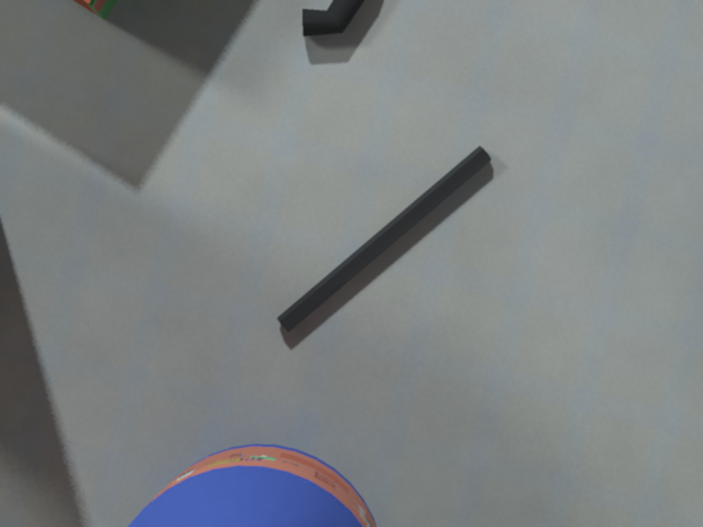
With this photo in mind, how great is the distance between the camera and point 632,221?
26.86 inches

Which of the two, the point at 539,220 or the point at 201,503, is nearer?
the point at 201,503

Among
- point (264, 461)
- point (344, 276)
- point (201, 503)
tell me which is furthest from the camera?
point (344, 276)

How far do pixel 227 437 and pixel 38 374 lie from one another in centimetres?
5.0

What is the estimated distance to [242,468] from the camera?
57.7 cm

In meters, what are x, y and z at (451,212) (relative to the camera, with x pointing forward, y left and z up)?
(0.682, -0.025, 0.013)

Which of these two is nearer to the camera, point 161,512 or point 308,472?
point 161,512

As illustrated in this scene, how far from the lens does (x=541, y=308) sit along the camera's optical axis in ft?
2.24

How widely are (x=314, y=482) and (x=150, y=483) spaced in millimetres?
103

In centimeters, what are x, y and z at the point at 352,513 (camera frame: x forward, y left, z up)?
(58.7, 0.0, -5.4)

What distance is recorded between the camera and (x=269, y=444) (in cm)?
67.9

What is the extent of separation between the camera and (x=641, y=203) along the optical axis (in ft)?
2.24

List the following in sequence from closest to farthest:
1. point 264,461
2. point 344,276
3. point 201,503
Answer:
1. point 201,503
2. point 264,461
3. point 344,276

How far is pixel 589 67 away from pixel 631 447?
96 mm

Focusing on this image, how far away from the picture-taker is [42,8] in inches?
26.90

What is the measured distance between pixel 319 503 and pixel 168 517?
0.104 feet

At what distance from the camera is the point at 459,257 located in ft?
2.24

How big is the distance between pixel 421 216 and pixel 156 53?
0.08 m

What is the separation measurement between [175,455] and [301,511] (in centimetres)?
12.3

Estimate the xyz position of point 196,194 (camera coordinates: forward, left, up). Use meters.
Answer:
(0.682, 0.039, 0.017)

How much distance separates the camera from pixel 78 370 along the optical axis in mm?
682

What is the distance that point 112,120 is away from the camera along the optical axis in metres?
0.68
